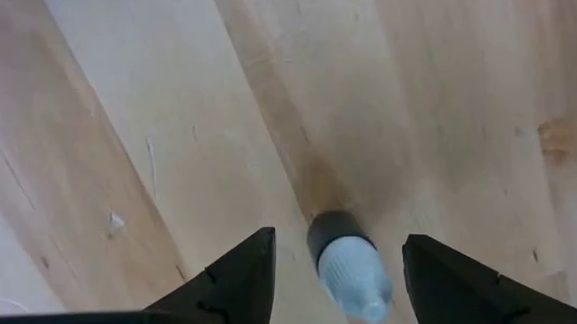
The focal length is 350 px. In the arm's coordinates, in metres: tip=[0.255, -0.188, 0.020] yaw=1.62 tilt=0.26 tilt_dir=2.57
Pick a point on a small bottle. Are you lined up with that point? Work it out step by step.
Small bottle: pixel (349, 269)
Where the gripper would land: (344, 245)
Offset right in the image ≈ -0.005 m
Offset up in the image ≈ 0.001 m
Image right, in the arm's axes = (cos(yaw), sin(yaw)) = (cos(1.62), sin(1.62)) = (-0.049, 0.999)
Image up, in the arm's axes = (-sin(yaw), cos(yaw)) = (-0.999, -0.049)
Move = offset right · image right + offset up · image up = -0.005 · (-0.049, 0.999) + 0.001 · (-0.999, -0.049) = (-0.001, -0.005) m
Goal = tip + move = (0.255, -0.188) + (-0.001, -0.005) = (0.254, -0.193) m
Length of the move = √((-0.001)² + (-0.005)²) = 0.005 m
Lined up (within 0.02 m)? 0.005 < 0.02, so yes
